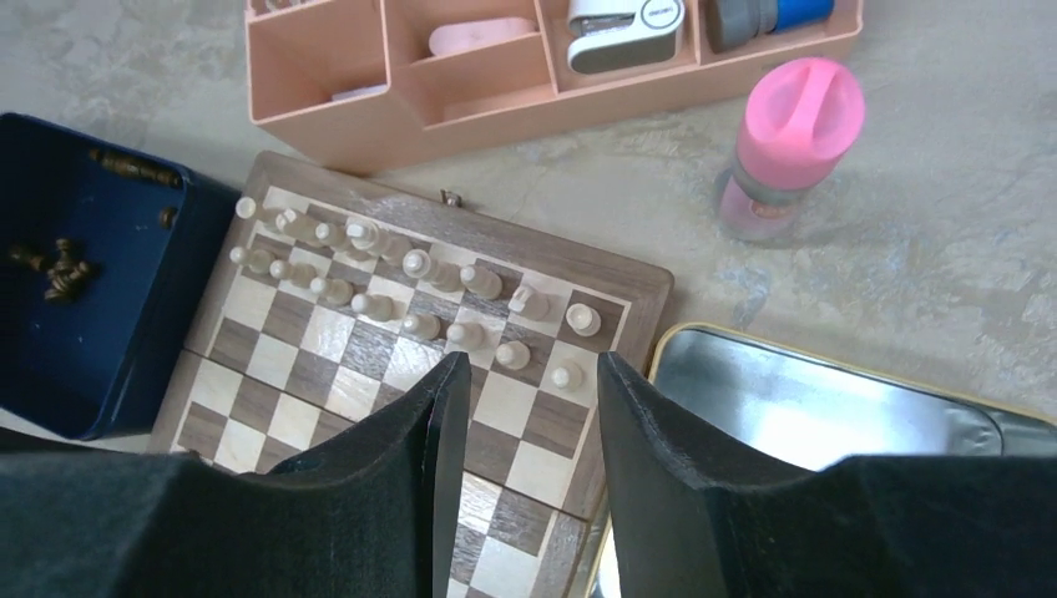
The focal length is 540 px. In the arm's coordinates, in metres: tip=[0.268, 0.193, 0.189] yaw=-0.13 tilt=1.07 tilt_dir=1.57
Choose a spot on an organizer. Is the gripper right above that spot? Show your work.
Organizer: at (496, 94)
Where the gripper would land: (605, 380)
Gap right in the image ≈ -0.060 m
Gap up in the image ≈ 0.177 m
Image right, in the arm's axes = (cos(yaw), sin(yaw)) = (cos(-0.13), sin(-0.13)) = (0.992, -0.130)
Image up, in the arm's axes = (-sin(yaw), cos(yaw)) = (0.130, 0.992)
Move = gap right * image right + gap up * image up = -0.060 * (0.992, -0.130) + 0.177 * (0.130, 0.992) = (-0.037, 0.183) m
New position = tip + move = (0.268, 0.193) + (-0.037, 0.183) = (0.231, 0.376) m
Length of the move = sqrt((-0.037)^2 + 0.183^2) = 0.187 m
Lined up (within 0.02 m)? 0.187 >= 0.02, so no
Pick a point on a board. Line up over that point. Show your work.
Board: at (296, 366)
Where the gripper would land: (605, 380)
Gap right in the image ≈ -0.190 m
Gap up in the image ≈ 0.008 m
Image right, in the arm's axes = (cos(yaw), sin(yaw)) = (cos(-0.13), sin(-0.13)) = (0.992, -0.130)
Image up, in the arm's axes = (-sin(yaw), cos(yaw)) = (0.130, 0.992)
Move = gap right * image right + gap up * image up = -0.190 * (0.992, -0.130) + 0.008 * (0.130, 0.992) = (-0.187, 0.033) m
New position = tip + move = (0.268, 0.193) + (-0.187, 0.033) = (0.081, 0.226) m
Length of the move = sqrt((-0.187)^2 + 0.033^2) = 0.190 m
Lined up to begin with (within 0.02 m)? 0.190 >= 0.02, so no
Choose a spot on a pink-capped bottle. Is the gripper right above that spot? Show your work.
Pink-capped bottle: at (805, 111)
Where the gripper would land: (605, 380)
Gap right in the image ≈ 0.088 m
Gap up in the image ≈ 0.090 m
Image right, in the arm's axes = (cos(yaw), sin(yaw)) = (cos(-0.13), sin(-0.13)) = (0.992, -0.130)
Image up, in the arm's axes = (-sin(yaw), cos(yaw)) = (0.130, 0.992)
Move = gap right * image right + gap up * image up = 0.088 * (0.992, -0.130) + 0.090 * (0.130, 0.992) = (0.099, 0.078) m
New position = tip + move = (0.268, 0.193) + (0.099, 0.078) = (0.367, 0.271) m
Length of the move = sqrt(0.099^2 + 0.078^2) = 0.126 m
Lined up (within 0.02 m)? 0.126 >= 0.02, so no
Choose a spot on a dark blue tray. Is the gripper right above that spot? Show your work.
Dark blue tray: at (90, 354)
Where the gripper would land: (605, 380)
Gap right in the image ≈ -0.383 m
Gap up in the image ≈ 0.022 m
Image right, in the arm's axes = (cos(yaw), sin(yaw)) = (cos(-0.13), sin(-0.13)) = (0.992, -0.130)
Image up, in the arm's axes = (-sin(yaw), cos(yaw)) = (0.130, 0.992)
Move = gap right * image right + gap up * image up = -0.383 * (0.992, -0.130) + 0.022 * (0.130, 0.992) = (-0.377, 0.072) m
New position = tip + move = (0.268, 0.193) + (-0.377, 0.072) = (-0.109, 0.265) m
Length of the move = sqrt((-0.377)^2 + 0.072^2) = 0.384 m
Lined up (within 0.02 m)? 0.384 >= 0.02, so no
